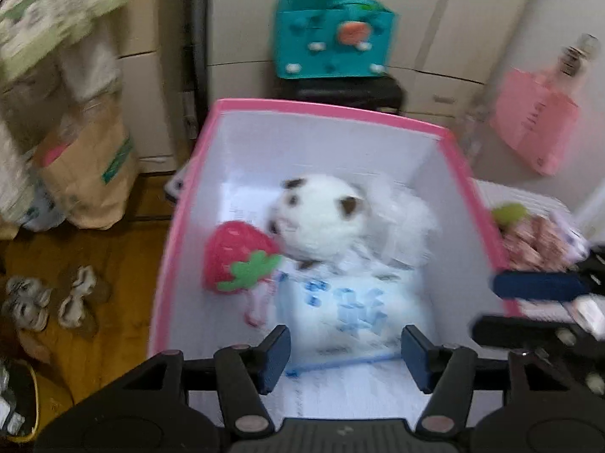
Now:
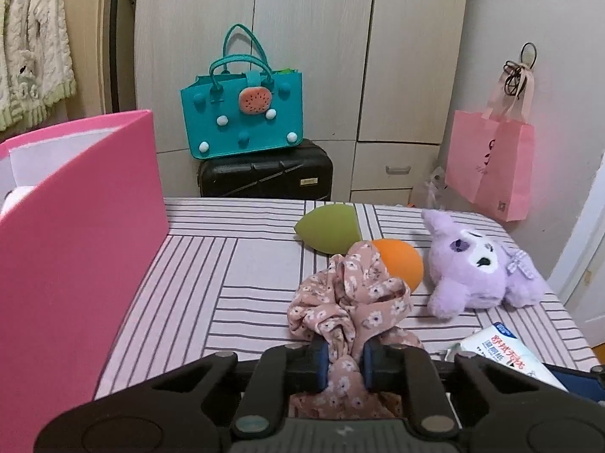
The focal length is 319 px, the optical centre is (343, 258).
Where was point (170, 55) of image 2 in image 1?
out of view
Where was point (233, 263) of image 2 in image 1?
hidden
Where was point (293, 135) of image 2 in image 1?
[375, 66]
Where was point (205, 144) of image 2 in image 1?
[296, 66]
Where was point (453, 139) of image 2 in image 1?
[503, 90]
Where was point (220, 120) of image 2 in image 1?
[315, 46]
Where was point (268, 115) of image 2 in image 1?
[360, 47]
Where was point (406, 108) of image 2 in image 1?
[464, 50]
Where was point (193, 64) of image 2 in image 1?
out of view
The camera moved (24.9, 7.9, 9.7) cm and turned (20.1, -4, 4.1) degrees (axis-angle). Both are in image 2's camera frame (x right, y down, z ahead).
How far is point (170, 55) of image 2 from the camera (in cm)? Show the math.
Match in image 1: out of view, so can't triangulate
Depth by eye ~ 65.0 cm
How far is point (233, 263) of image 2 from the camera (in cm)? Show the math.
Match in image 1: hidden, so can't triangulate
Depth by eye ~ 23.1 cm
